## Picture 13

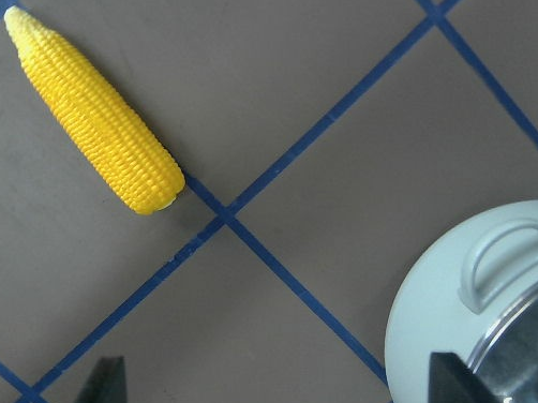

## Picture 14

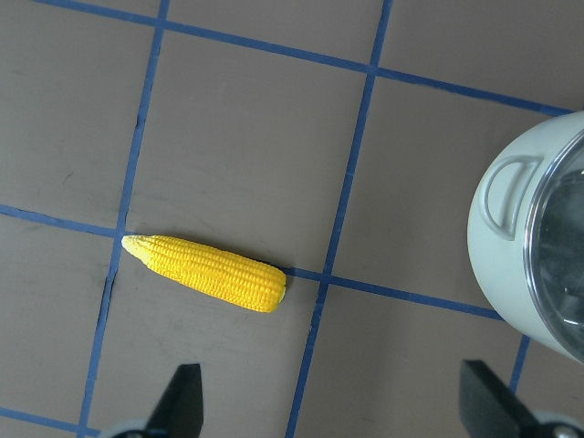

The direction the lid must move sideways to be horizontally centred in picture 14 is left.
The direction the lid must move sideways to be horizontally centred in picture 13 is left.
